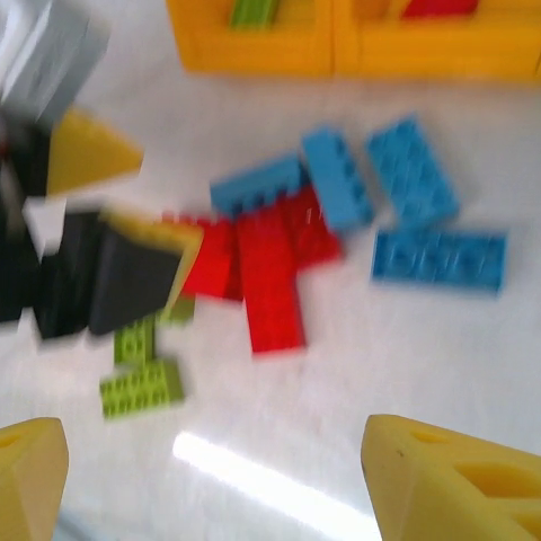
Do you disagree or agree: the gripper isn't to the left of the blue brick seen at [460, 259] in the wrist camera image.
disagree
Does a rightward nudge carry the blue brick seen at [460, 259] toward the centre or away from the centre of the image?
away from the centre
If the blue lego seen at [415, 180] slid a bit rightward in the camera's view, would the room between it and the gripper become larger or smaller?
larger
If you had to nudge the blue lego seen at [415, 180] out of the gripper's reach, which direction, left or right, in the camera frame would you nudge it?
right
